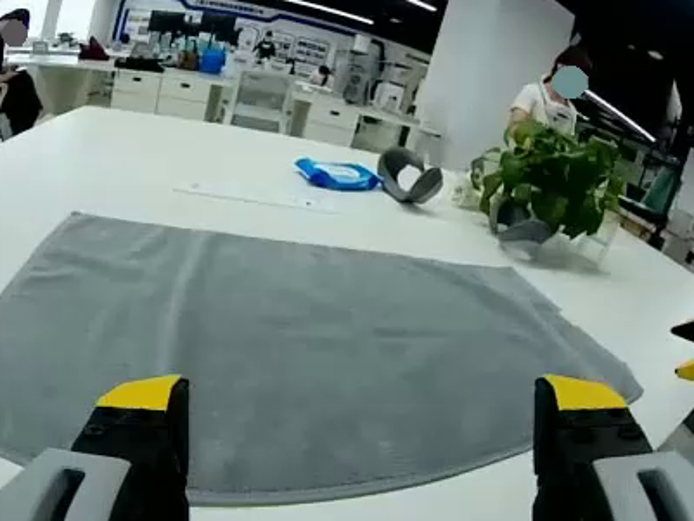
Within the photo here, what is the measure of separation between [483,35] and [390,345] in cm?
360.1

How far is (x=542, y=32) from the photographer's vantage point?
282.8 centimetres

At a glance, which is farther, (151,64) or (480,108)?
(480,108)

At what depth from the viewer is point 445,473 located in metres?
0.229

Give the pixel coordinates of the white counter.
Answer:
(44, 167)

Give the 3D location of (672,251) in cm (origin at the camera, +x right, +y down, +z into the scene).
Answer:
(295.1, 3.7, 236.5)

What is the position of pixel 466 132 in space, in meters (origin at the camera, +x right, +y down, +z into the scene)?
(1.118, -1.192, 3.163)

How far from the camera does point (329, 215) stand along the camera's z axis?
62.0cm

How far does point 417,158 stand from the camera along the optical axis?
83.9cm

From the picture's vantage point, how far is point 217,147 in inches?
31.90

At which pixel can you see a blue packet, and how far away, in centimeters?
(336, 173), 78.4 centimeters

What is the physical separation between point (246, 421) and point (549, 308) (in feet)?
1.561

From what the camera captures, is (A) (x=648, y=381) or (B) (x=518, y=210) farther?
(B) (x=518, y=210)

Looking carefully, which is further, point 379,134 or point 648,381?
point 379,134

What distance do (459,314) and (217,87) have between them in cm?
278.0

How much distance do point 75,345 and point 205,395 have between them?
0.383ft

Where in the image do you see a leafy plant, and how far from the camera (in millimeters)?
[554,179], 680 millimeters

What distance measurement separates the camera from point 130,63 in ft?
7.382

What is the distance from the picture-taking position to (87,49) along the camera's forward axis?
2.504 metres

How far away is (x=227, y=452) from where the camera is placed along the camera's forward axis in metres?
0.207
